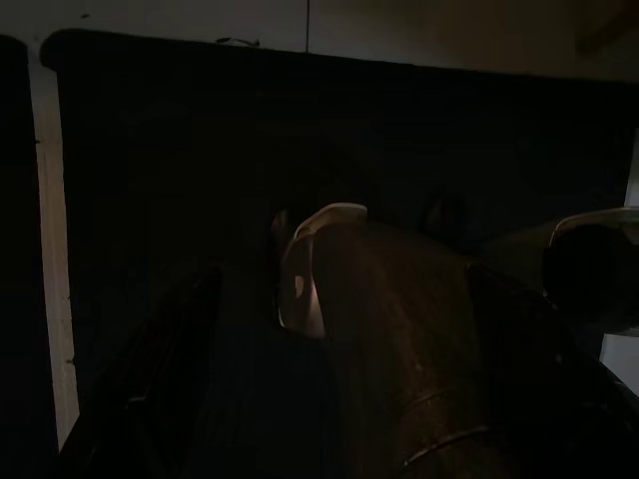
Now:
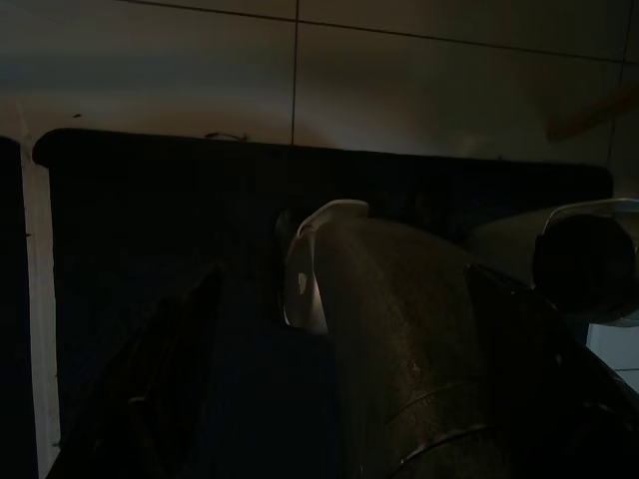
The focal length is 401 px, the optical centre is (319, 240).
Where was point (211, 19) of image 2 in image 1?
out of view
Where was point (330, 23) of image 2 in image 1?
out of view
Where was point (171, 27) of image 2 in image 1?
out of view
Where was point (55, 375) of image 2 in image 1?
[68, 324]
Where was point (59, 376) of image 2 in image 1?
[72, 325]
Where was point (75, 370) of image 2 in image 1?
[88, 319]
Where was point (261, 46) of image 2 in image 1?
out of view
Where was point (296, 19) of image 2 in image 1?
out of view
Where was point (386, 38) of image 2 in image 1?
out of view
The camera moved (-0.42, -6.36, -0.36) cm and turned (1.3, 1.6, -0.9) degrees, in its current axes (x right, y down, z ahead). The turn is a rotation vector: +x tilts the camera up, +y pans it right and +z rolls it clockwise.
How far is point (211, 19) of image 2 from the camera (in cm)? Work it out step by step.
Match in image 1: out of view, so can't triangulate
Depth ≈ 54.1 cm
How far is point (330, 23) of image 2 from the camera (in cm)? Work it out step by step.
Match in image 1: out of view, so can't triangulate
Depth ≈ 56.3 cm
